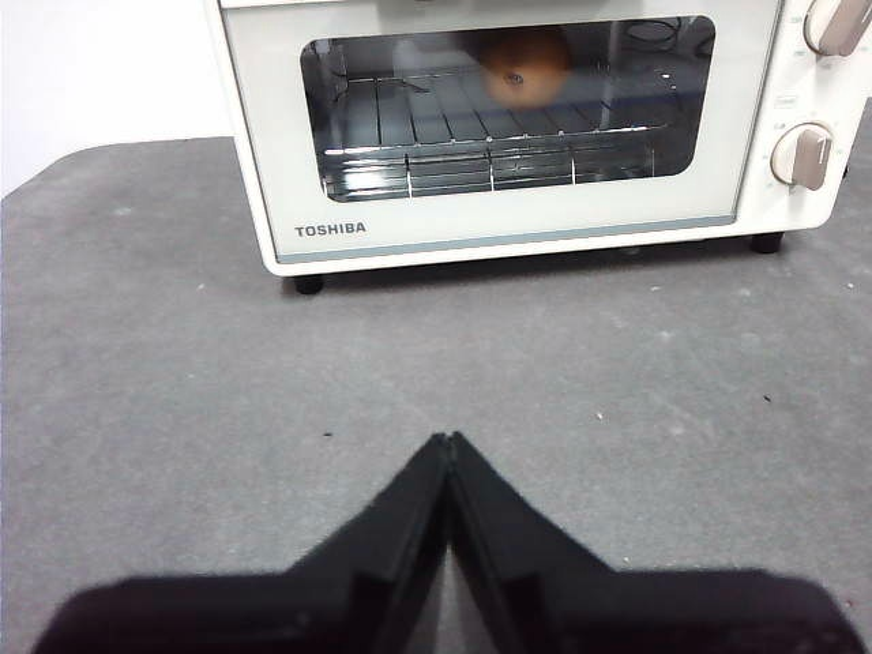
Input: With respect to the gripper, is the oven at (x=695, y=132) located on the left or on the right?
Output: It's right for the oven at (x=695, y=132).
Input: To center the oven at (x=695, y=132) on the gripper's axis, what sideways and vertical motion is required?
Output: It's 146mm to the right and 51mm up.
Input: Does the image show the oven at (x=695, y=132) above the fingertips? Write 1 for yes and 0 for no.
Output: 1.
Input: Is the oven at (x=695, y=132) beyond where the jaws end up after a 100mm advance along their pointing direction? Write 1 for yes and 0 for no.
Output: 1
